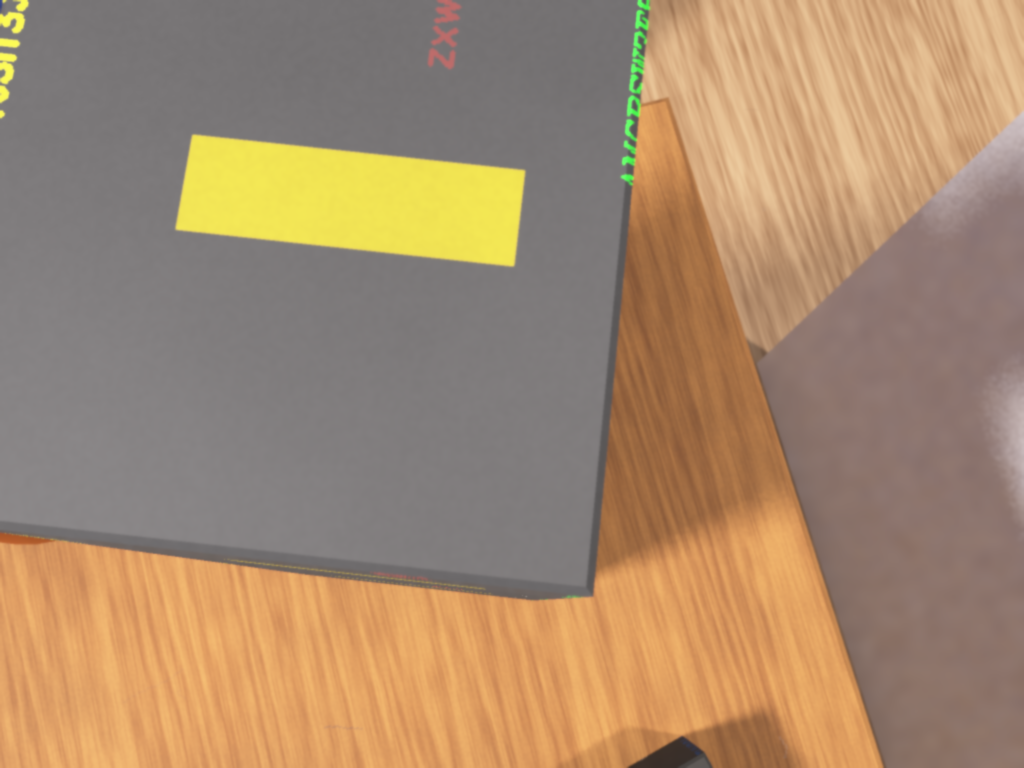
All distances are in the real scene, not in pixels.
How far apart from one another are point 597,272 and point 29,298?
0.054 metres

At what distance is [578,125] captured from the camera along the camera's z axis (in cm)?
10.8

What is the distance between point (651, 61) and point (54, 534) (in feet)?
3.384

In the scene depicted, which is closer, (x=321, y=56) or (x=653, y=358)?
(x=321, y=56)

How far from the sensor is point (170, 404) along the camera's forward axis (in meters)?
0.103

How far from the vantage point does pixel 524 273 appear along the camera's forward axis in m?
0.105

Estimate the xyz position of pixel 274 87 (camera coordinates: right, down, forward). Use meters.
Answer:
(-0.023, -0.029, 0.109)

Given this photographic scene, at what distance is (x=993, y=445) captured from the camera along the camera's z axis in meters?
0.599

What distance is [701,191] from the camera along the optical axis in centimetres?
104.0

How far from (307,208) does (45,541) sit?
0.235m

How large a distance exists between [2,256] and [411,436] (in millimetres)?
43

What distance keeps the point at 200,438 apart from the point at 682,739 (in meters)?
0.230

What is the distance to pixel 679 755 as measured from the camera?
0.928 feet

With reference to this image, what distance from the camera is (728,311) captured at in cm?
33.0

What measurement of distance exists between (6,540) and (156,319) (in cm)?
21.6

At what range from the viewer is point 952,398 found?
0.633m

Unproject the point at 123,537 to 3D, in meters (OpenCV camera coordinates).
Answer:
(-0.035, 0.014, 0.101)

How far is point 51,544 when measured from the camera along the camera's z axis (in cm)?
31.5

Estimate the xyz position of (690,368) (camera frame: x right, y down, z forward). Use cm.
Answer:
(5.3, -0.5, 32.6)

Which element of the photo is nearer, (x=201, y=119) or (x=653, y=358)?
(x=201, y=119)

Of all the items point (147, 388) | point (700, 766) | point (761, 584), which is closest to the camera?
point (147, 388)

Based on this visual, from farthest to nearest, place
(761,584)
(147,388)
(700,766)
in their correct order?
(761,584) → (700,766) → (147,388)
